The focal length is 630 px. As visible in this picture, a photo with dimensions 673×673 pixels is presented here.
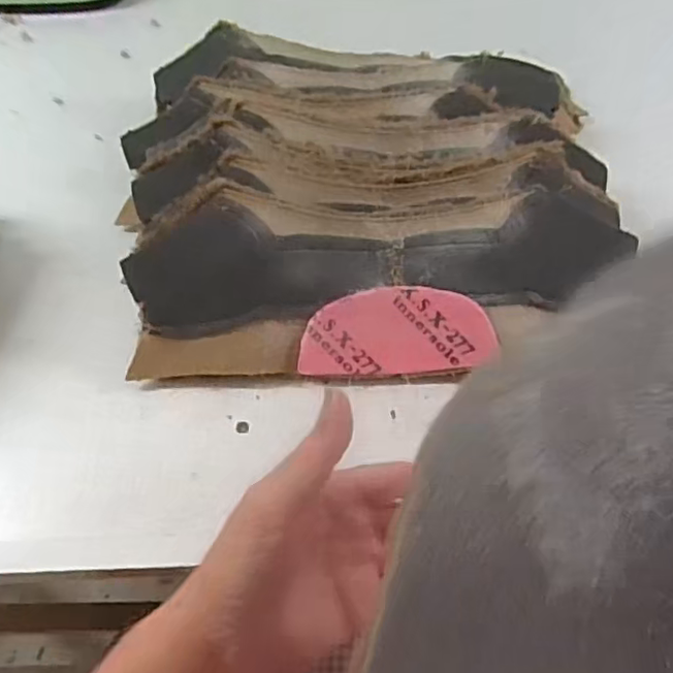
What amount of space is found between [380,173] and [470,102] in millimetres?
162

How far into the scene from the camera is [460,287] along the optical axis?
17.24 inches

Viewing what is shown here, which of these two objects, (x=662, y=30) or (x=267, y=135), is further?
(x=662, y=30)

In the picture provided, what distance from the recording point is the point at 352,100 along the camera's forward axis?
0.535 m

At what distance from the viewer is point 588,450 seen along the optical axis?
0.654 feet

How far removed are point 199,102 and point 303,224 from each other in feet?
0.606

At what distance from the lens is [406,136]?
1.599 feet

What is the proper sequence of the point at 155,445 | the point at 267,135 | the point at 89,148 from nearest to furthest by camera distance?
the point at 155,445, the point at 267,135, the point at 89,148

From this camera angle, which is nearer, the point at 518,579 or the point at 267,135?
the point at 518,579

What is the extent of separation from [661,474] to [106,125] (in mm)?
580

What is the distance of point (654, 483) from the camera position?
0.628 ft

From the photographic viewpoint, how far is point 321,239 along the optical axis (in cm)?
42.7

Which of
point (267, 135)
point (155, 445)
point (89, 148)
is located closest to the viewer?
point (155, 445)

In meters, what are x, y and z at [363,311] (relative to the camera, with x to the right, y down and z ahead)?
(0.019, -0.017, 0.431)

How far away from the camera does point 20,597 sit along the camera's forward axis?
1018 millimetres

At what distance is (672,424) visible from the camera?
0.199m

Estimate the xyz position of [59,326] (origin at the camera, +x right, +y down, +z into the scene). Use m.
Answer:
(-0.201, -0.007, 0.455)

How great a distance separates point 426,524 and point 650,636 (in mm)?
71

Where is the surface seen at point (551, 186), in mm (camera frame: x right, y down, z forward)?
(156, -109, 457)

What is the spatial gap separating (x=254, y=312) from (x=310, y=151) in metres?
0.126

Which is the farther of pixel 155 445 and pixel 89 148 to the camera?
pixel 89 148

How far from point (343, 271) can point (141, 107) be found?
0.335 metres

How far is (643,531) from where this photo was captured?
0.614 ft
